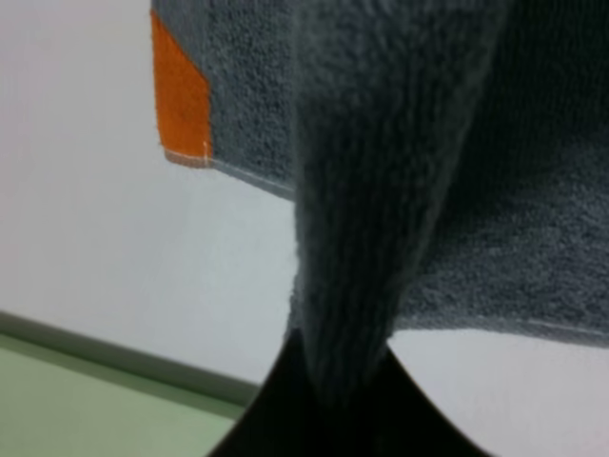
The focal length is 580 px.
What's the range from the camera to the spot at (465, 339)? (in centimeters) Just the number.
20.8
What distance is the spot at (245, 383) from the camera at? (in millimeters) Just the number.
259
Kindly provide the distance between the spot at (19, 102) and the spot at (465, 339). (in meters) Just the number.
0.191
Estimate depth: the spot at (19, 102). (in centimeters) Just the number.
22.7
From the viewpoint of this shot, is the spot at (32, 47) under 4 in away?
no
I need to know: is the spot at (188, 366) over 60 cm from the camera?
no
